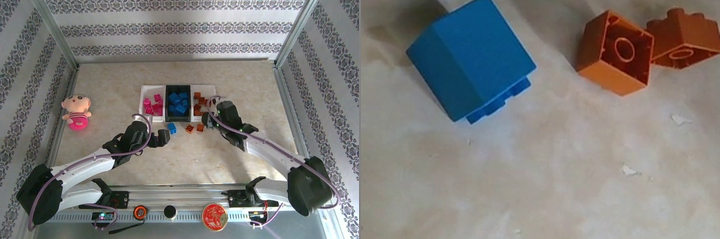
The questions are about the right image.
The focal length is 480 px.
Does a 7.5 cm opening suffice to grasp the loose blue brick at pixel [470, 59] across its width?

yes

